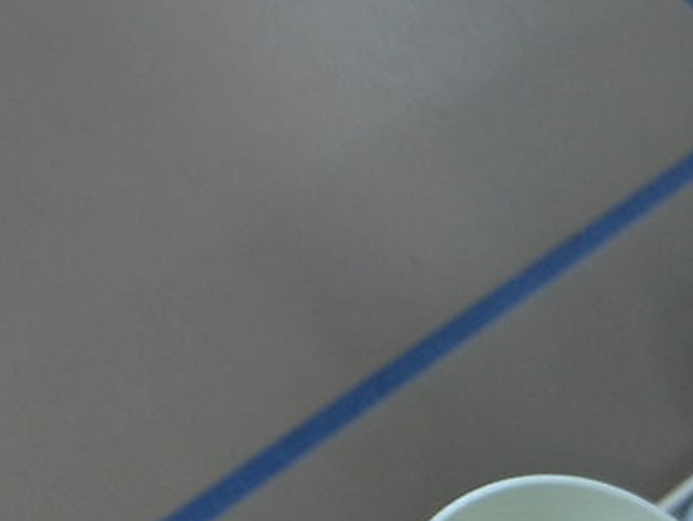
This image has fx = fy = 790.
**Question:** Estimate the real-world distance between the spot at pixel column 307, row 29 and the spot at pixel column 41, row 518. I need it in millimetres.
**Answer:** Close to 234 millimetres.

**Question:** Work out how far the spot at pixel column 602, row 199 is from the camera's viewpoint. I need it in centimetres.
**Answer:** Looks like 33.0 centimetres.

